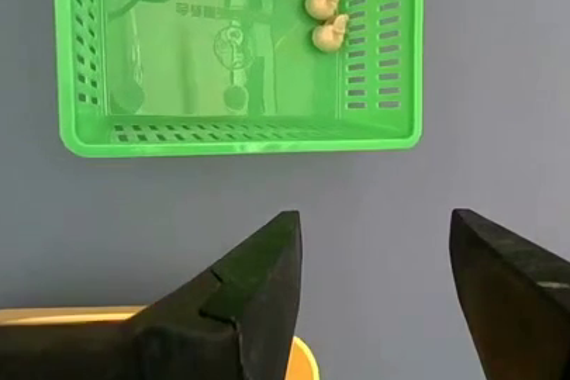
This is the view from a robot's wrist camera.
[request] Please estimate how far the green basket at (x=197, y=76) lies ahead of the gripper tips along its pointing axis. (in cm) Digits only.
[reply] 12.8
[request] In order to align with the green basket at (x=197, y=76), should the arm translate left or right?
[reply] left
